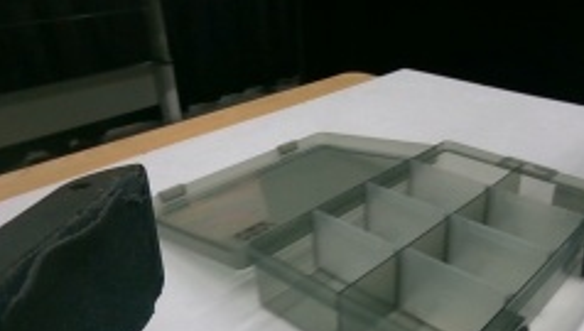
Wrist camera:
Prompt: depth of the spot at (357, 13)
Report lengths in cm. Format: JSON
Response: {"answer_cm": 135.3}

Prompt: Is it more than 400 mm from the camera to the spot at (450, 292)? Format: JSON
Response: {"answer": false}

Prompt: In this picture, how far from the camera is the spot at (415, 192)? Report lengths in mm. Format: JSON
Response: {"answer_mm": 379}

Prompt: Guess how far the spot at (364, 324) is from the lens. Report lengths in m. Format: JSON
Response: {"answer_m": 0.229}

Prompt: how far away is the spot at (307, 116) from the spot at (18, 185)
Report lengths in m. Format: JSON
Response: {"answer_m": 0.281}

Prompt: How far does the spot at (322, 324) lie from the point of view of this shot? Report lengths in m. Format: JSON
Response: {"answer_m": 0.266}

